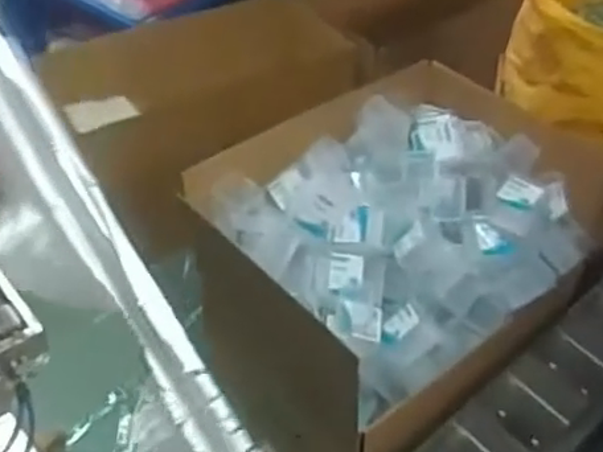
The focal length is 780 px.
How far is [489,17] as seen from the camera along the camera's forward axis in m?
2.384

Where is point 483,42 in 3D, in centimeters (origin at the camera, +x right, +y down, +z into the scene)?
(56.6, -57.0, 240.9)

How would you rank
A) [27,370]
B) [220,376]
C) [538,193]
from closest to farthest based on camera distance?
[27,370] < [538,193] < [220,376]

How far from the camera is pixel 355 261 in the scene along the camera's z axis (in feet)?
4.177

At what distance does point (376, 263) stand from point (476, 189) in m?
0.238

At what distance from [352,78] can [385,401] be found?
2.964 feet

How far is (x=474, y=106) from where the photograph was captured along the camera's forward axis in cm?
155.2

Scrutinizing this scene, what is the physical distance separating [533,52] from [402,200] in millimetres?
395

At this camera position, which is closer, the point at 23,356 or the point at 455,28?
the point at 23,356

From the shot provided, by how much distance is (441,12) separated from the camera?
94.25 inches

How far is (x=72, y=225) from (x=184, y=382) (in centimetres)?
8.9

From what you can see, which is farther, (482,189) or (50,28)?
(50,28)

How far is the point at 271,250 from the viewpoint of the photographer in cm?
121.5

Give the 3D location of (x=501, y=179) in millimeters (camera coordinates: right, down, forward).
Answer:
(362, -85, 1398)

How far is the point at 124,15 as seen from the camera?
2.009m

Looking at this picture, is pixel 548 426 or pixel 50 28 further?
pixel 50 28

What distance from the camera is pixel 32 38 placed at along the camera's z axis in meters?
2.256

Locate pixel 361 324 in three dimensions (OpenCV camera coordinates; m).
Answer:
(0.094, 0.154, 1.216)

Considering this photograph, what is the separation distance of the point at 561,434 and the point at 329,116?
0.680m

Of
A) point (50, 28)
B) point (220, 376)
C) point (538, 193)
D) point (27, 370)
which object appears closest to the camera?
point (27, 370)

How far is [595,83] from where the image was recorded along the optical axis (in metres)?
1.387

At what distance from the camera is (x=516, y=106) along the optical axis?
5.031 ft

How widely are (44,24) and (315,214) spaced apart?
1.383 m
